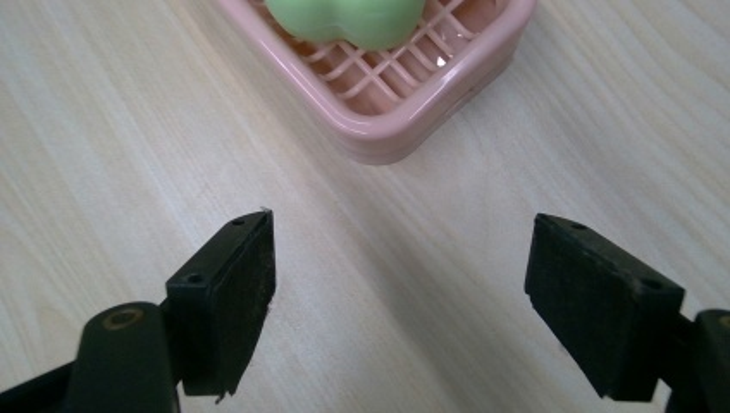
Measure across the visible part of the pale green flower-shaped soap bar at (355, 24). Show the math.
True span ≈ 4.3 cm
Endpoints: (281, 24), (415, 24)
Span in the image = 415 - 281 = 134 px
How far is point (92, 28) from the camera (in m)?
0.167
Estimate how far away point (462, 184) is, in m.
0.146
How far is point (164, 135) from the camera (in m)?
0.160
